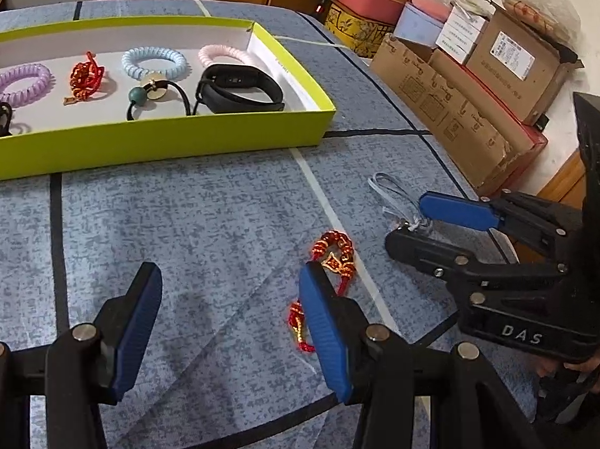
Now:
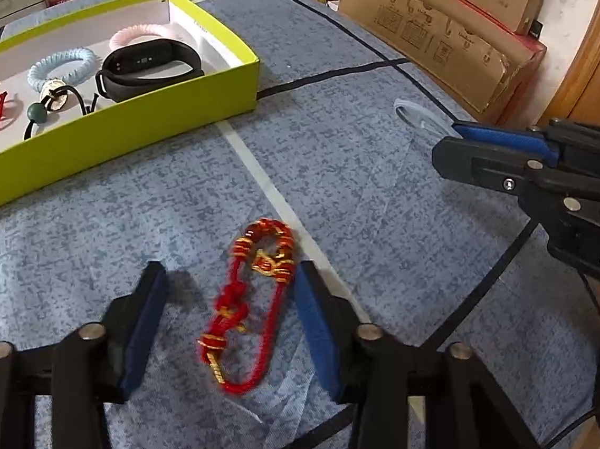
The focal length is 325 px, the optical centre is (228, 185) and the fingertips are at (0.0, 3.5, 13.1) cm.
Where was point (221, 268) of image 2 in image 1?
[294, 256]
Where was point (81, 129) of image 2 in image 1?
[185, 125]
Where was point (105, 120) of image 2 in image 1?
[207, 123]
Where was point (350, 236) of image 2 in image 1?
[379, 253]
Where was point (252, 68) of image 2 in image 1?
[328, 115]
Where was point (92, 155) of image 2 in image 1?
[190, 148]
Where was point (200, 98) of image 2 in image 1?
[283, 127]
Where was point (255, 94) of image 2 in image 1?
[322, 134]
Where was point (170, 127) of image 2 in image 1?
[256, 142]
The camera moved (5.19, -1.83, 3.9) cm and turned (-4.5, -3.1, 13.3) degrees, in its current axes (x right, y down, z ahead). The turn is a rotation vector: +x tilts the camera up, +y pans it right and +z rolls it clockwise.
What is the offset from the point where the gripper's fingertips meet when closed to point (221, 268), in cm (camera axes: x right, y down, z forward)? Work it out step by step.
Same point in image 1: (294, 256)
Lens distortion: small
Without the rotation = (294, 256) rotated by (4.5, 3.1, -13.3) degrees = (323, 212)
Parallax in x = 323 - 221 = 102 px
Pixels from centre = 323 - 228 = 95 px
Depth = (focal length · move right - pixels from centre · move ahead) / parallax = (325 · 5.19 - 95 · 3.9) / 102 = (1686.75 - 370.5) / 102 = 1316.25 / 102 = 12.9 cm
Right of the camera = (x - centre x) · depth / focal length = (221 - 228) · 12.9 / 325 = -0.3 cm
Down from the camera = (y - centre y) · depth / focal length = (268 - 185) · 12.9 / 325 = 3.3 cm
From the fingertips = (right, down, depth) - fingertips = (-0.3, 3.3, 12.9) - (0.0, 3.5, 13.1) = (-0.3, -0.2, -0.2) cm
Is that point where the fingertips would close? yes
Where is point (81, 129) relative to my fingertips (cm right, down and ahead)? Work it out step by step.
Same point in image 1: (185, 125)
Lens distortion: too large to triangulate
Estimated depth ≈ 13.3 cm
Right of the camera ≈ -6.6 cm
Down from the camera ≈ -2.5 cm
From the fingertips = (right, down, depth) - fingertips = (-6.6, -2.5, 13.3) - (0.0, 3.5, 13.1) = (-6.6, -6.0, 0.2) cm
Is that point where the fingertips would close? no
